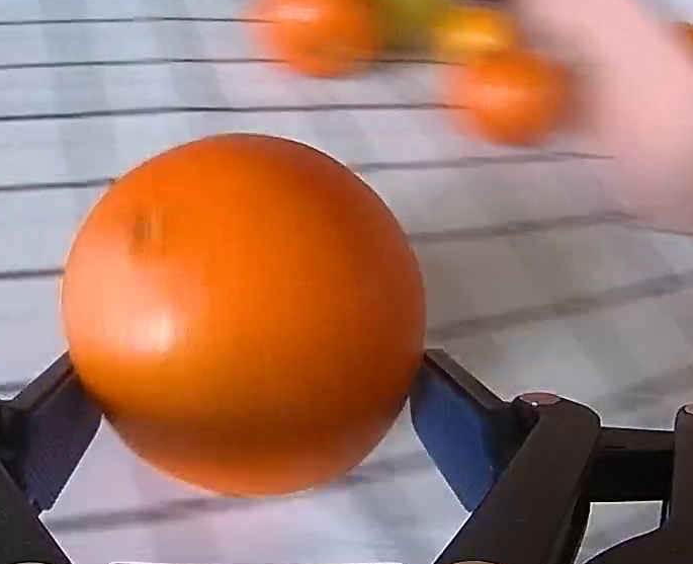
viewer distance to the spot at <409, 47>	14 inches
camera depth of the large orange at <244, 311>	4 inches
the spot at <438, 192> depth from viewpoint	11 inches
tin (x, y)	Not in view
